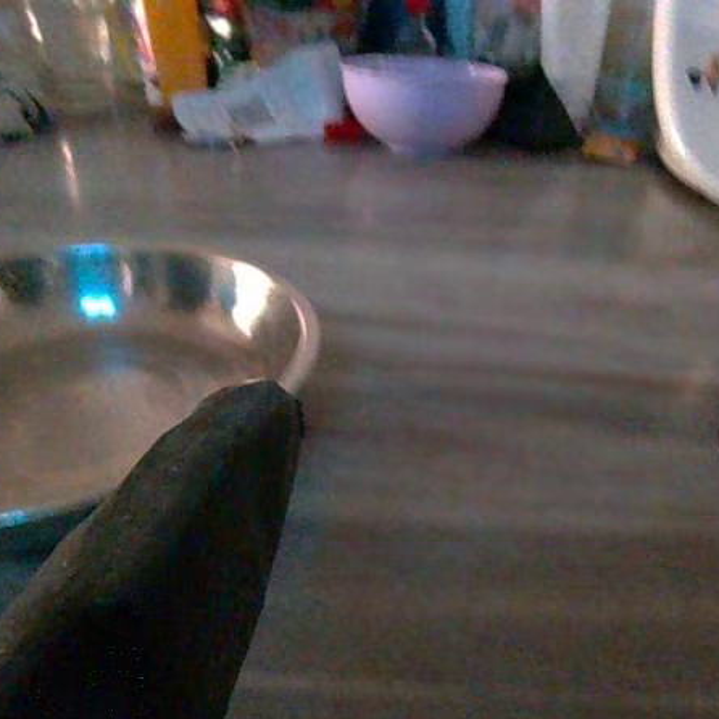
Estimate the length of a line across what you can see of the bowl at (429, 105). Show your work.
Actual size: about 12.0 cm
Edges: (350, 105), (498, 105)
Apparent size = 498 - 350 = 148 px
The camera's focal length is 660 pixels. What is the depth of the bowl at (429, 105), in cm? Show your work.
Depth = focal length * actual size / apparent size = 660 * 12.0 / 148 = 53.5 cm
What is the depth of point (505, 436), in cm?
21.1
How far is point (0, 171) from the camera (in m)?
0.433
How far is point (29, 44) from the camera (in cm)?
65.4
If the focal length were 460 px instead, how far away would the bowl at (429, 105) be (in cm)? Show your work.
Depth = focal length * actual size / apparent size = 460 * 12.0 / 148 = 37.3 cm
